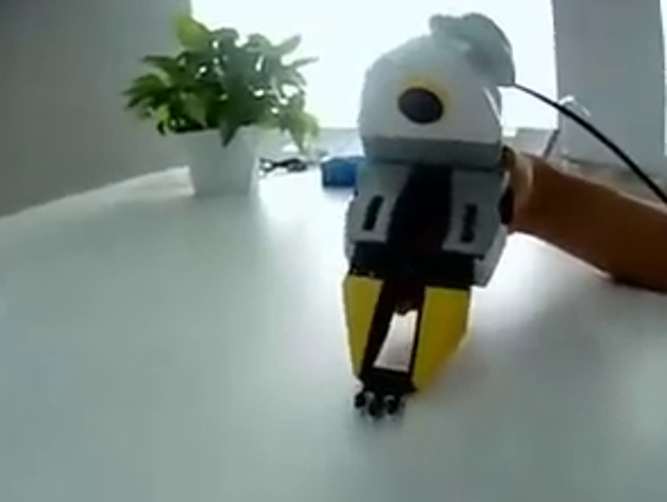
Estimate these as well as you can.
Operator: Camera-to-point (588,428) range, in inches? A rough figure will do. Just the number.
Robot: 7
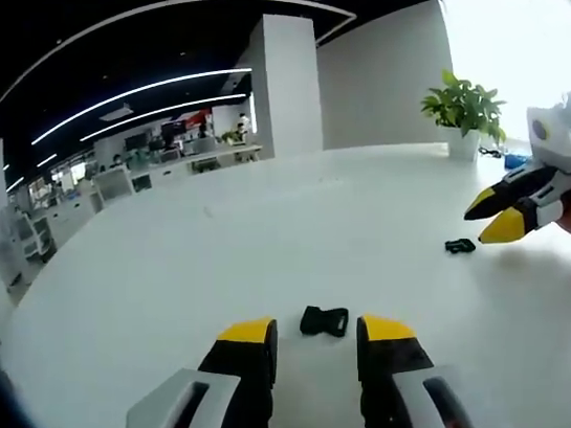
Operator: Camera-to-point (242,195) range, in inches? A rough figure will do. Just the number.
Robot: 18
